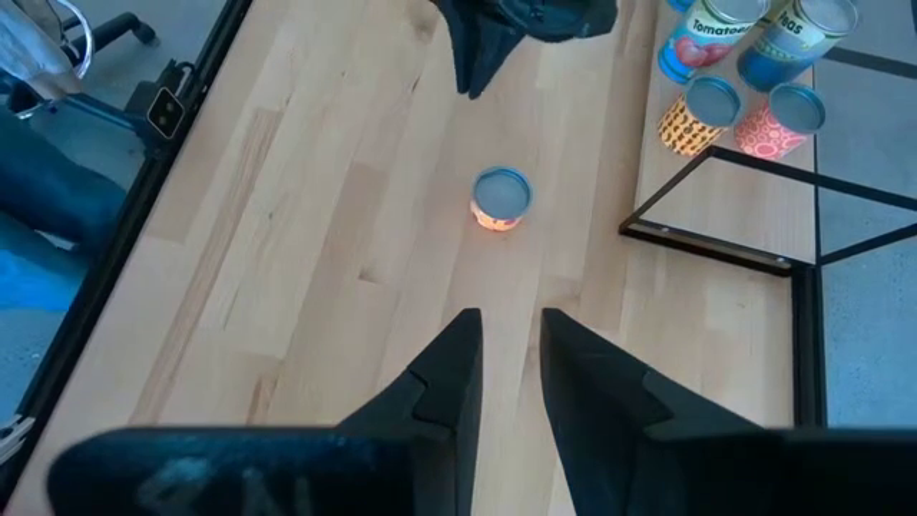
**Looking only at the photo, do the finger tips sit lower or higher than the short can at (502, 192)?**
In the photo, the finger tips appear lower than the short can at (502, 192).

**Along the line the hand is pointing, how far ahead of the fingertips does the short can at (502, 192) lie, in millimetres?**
399 millimetres more.

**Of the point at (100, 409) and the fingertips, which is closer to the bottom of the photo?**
The point at (100, 409) is closer to the bottom edge than the fingertips.

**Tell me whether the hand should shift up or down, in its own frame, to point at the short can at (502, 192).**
Move down.

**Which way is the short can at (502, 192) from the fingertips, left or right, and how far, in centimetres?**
Estimate: 3.9 centimetres to the right.

